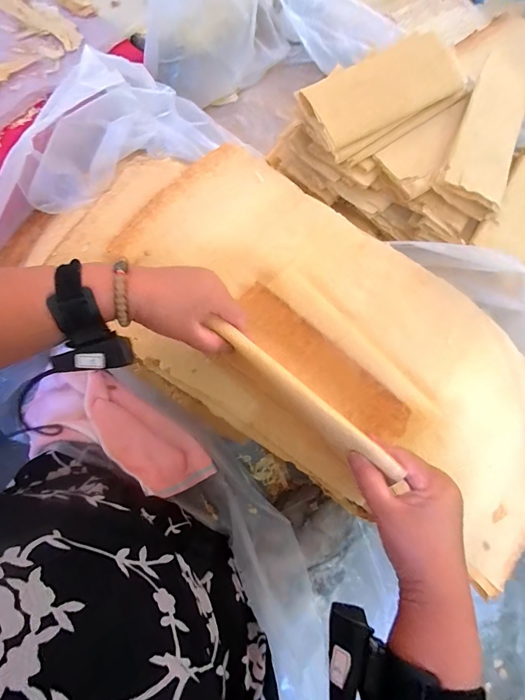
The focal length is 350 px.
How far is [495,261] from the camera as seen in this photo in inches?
16.89

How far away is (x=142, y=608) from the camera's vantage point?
0.245 meters

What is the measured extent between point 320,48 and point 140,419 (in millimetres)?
793

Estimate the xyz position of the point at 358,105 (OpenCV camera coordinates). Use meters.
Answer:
(0.142, -0.360, 0.508)

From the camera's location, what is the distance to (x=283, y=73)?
2.465 ft

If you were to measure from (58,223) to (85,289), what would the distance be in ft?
1.038

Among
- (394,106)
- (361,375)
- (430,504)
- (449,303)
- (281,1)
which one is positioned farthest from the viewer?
(281,1)

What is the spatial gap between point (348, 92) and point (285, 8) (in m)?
0.370

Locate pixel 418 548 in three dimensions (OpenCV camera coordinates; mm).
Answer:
(124, 157, 274)

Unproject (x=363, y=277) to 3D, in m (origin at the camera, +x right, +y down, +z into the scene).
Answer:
(0.139, -0.100, 0.475)

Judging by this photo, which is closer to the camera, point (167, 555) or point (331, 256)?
point (167, 555)

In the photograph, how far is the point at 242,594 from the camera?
1.328 feet

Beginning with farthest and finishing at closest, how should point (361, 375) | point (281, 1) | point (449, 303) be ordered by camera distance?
point (281, 1)
point (449, 303)
point (361, 375)

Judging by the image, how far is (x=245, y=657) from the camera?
367 mm

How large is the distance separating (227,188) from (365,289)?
0.813ft

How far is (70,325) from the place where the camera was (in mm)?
313

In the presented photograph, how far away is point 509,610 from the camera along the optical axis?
894mm

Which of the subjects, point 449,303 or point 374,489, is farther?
point 449,303

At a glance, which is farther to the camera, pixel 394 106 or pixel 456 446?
pixel 394 106

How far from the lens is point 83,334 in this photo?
0.323 metres

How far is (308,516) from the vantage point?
19.53 inches

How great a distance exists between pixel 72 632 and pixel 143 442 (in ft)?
0.977

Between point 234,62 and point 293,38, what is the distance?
17.9 centimetres
